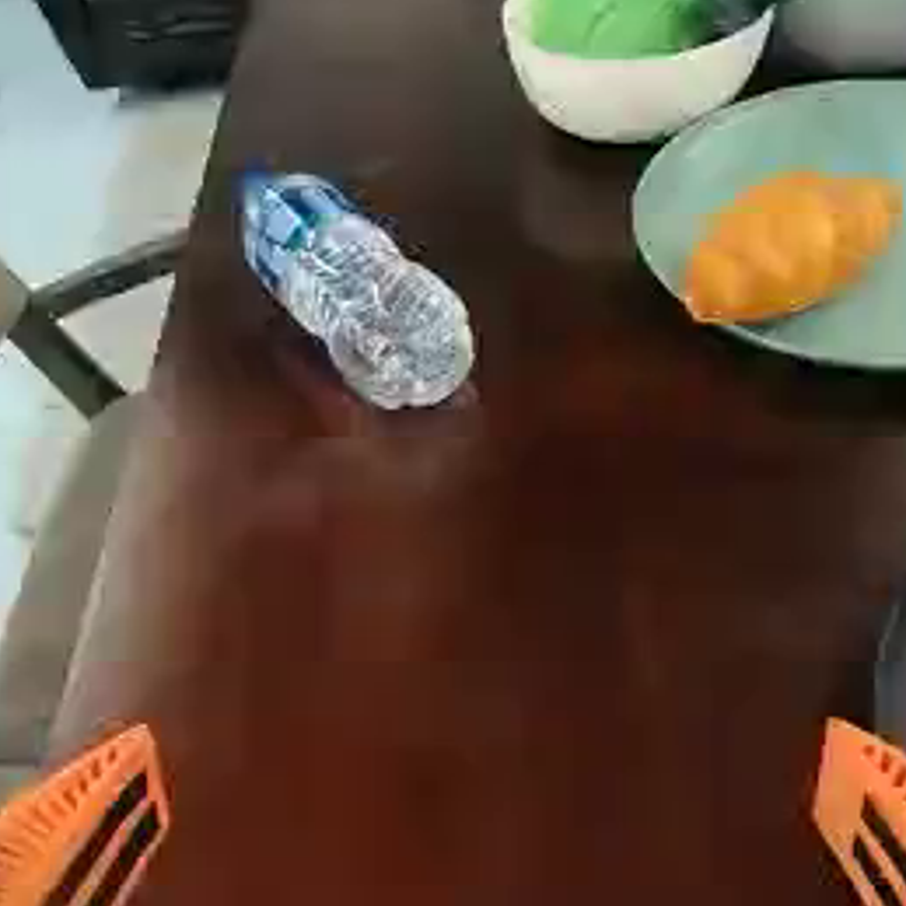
Tell me if the golden croissant would slide into a 1.2 inches opening without touching the sides. -> No
What's the camera depth reading for the golden croissant, in inches? Roughly is fine. Answer in a sentence. -> The golden croissant is at a depth of 15 inches.
What's the distance from my viewpoint to the white bowl @ <652, 96>, in inches? Roughly is fine. Answer in a sentence. -> Judging by eye, the white bowl @ <652, 96> is 19 inches from the camera.
